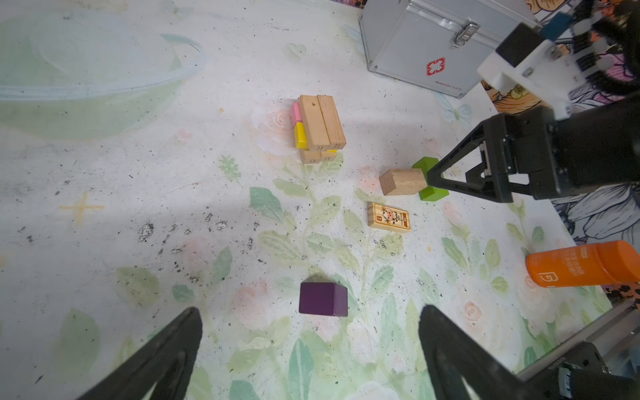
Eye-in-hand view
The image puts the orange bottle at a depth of 35.7 centimetres.
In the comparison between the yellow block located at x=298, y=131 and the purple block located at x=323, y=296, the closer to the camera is the purple block.
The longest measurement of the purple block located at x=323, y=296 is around 5.3 centimetres.
